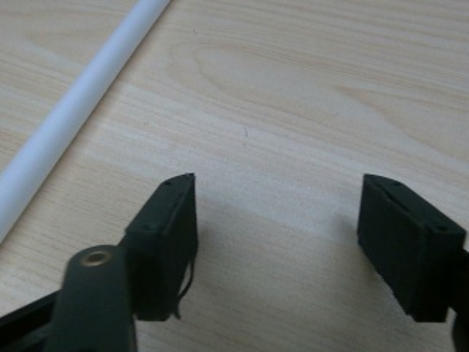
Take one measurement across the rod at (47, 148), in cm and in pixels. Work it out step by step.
Actual size ≈ 1.4 cm
Edge pixels: (30, 136), (59, 157)
Size in pixels = sqrt((59 - 30)^2 + (157 - 136)^2) = 36 px
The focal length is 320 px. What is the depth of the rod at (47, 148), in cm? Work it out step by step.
Distance = focal length * actual size / size in pixels = 320 * 1.4 / 36 = 12.4 cm
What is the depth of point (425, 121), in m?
0.134
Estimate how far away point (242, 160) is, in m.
0.125
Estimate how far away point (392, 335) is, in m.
0.095
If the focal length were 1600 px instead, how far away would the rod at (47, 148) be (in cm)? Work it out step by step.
Distance = focal length * actual size / size in pixels = 1600 * 1.4 / 36 = 62.2 cm
